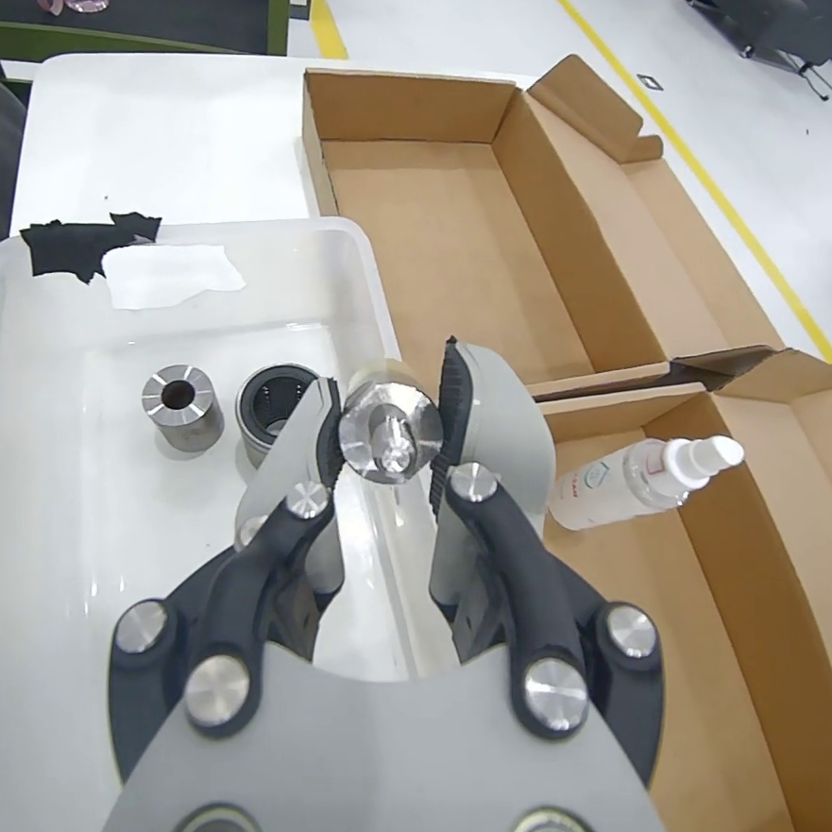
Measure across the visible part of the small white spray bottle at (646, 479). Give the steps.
Physical span ≈ 4.1 cm
Endpoints: (638, 442), (654, 514)
Apparent span = √((654 - 638)² + (514 - 442)²) = 74 px
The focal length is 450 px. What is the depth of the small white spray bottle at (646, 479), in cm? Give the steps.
Distance = focal length × physical span / apparent span = 450 × 4.1 / 74 = 24.9 cm
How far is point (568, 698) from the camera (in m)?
0.06
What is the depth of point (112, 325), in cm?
29.7
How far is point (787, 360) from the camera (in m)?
0.32
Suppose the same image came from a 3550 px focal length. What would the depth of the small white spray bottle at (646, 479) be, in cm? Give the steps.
Distance = focal length × physical span / apparent span = 3550 × 4.1 / 74 = 196.7 cm
